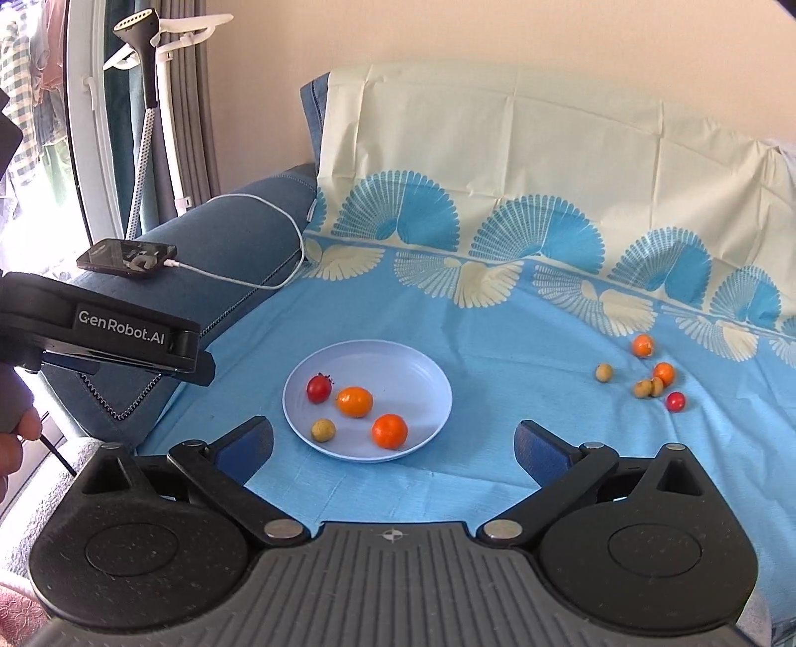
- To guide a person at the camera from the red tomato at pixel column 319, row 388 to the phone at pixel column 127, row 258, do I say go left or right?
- Left.
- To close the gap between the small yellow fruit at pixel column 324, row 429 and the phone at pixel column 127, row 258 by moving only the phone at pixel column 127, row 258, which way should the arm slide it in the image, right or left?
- Right.
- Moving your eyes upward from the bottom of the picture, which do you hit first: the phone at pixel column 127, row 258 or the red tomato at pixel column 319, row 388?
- The red tomato.
